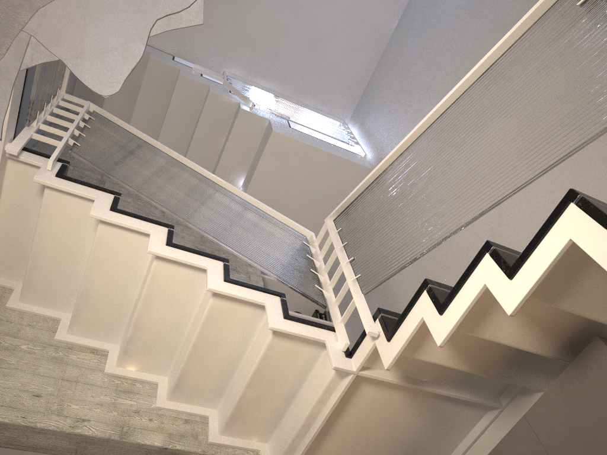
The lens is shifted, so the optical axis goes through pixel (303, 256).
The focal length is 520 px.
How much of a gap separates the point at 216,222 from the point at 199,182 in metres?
0.44

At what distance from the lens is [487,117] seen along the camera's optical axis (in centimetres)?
191

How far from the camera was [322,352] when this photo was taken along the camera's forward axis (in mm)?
2586

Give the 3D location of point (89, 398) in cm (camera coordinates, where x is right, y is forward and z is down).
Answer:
(-109, 267, 72)

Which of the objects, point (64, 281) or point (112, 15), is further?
point (64, 281)

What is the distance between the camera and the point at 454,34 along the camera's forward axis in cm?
428

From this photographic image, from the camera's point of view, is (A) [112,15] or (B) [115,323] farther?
(B) [115,323]

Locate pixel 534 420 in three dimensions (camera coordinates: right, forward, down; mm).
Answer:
(909, 2066, 648)

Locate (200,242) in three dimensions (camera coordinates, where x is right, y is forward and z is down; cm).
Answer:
(-86, 438, -11)

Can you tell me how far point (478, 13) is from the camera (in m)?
4.04

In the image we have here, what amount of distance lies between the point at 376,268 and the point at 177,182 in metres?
1.36

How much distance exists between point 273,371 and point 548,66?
1765 millimetres

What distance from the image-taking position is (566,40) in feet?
5.38

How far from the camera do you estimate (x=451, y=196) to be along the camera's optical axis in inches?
77.8

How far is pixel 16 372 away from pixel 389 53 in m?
4.53

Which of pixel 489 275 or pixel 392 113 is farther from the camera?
pixel 392 113

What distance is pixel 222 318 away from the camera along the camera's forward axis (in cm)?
259

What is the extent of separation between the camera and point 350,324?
4.52 metres

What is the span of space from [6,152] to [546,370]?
2.80 meters

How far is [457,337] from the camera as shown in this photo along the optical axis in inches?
86.0

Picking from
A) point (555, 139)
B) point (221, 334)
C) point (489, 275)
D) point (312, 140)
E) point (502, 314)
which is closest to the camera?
point (555, 139)

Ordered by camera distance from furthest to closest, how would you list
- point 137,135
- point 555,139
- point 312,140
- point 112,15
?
1. point 312,140
2. point 137,135
3. point 555,139
4. point 112,15

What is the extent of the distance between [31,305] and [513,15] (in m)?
3.62
